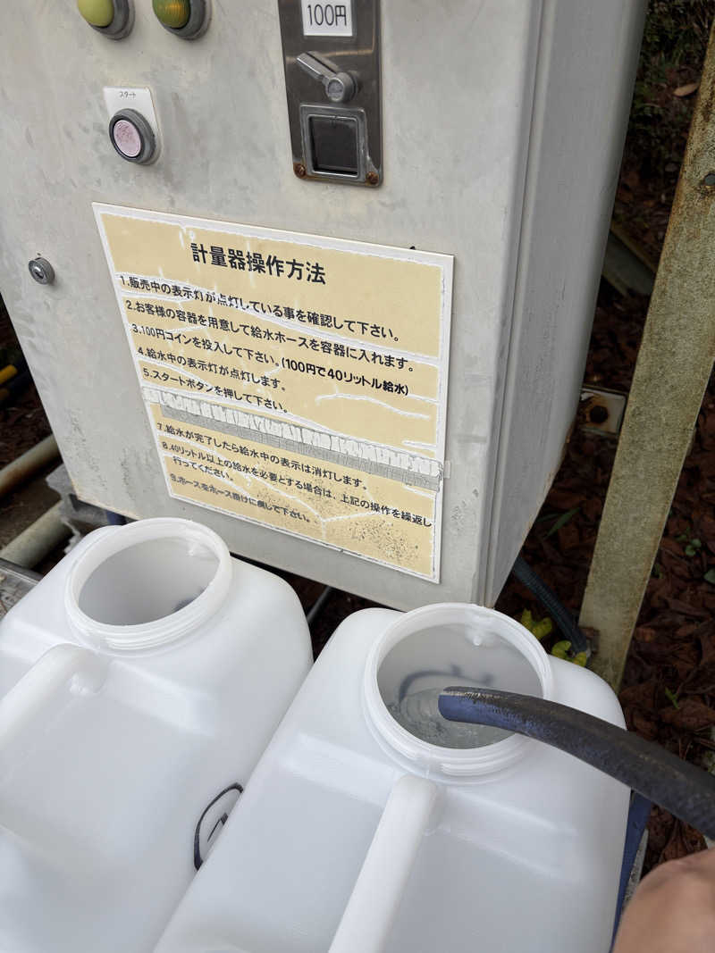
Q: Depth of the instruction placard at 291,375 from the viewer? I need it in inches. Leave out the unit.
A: 29.0
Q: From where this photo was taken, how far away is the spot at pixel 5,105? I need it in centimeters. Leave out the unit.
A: 71.4
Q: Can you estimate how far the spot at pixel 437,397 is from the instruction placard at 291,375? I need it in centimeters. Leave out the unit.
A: 12.1
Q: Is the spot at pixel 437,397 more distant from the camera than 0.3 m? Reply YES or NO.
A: YES.
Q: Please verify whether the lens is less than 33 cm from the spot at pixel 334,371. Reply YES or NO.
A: NO.
